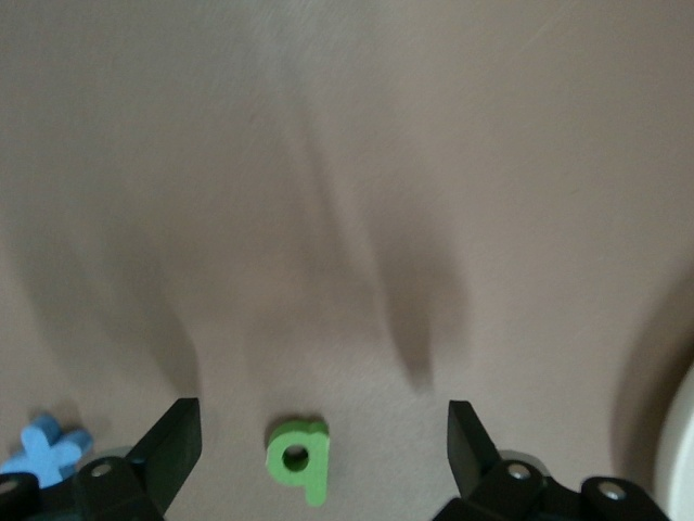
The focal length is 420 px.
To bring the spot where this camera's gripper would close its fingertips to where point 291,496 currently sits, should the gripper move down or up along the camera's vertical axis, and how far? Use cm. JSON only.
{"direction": "down", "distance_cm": 3.2}

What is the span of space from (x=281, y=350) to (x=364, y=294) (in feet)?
0.124

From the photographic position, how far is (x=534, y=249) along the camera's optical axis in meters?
0.160

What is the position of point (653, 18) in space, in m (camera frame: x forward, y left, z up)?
(0.149, -0.108, 0.088)

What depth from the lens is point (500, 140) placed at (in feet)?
0.500

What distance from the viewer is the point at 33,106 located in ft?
0.452

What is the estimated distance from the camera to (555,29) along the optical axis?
14.7 centimetres

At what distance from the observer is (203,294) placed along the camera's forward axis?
0.153 m

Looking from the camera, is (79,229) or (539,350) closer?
(79,229)

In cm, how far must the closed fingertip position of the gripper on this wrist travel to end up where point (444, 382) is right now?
5.0

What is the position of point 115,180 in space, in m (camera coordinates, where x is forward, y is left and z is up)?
(0.144, 0.081, 0.029)

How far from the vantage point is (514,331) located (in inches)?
6.52

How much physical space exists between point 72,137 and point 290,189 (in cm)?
7.5

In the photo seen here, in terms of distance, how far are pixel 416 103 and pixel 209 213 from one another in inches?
3.25

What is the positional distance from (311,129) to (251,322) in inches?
2.88

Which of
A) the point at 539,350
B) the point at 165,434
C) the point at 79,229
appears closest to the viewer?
the point at 165,434

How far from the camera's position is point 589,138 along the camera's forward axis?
15.5 centimetres

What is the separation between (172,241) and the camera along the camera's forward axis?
0.488 ft

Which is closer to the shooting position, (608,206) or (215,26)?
(215,26)

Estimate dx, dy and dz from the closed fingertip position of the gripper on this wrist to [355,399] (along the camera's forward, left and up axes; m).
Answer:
(0.001, -0.012, 0.009)

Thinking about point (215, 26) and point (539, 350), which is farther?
point (539, 350)

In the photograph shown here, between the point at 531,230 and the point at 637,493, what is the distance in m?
0.092

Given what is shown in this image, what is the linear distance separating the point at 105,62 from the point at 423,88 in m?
0.107

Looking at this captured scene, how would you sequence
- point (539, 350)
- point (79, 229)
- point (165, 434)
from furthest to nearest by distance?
point (539, 350), point (79, 229), point (165, 434)

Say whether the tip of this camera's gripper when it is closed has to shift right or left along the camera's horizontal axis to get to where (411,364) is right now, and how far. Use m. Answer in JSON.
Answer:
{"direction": "right", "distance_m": 0.034}

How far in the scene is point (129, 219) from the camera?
14.6 cm

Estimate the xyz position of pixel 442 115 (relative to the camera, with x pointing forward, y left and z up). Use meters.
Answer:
(0.149, -0.033, 0.053)
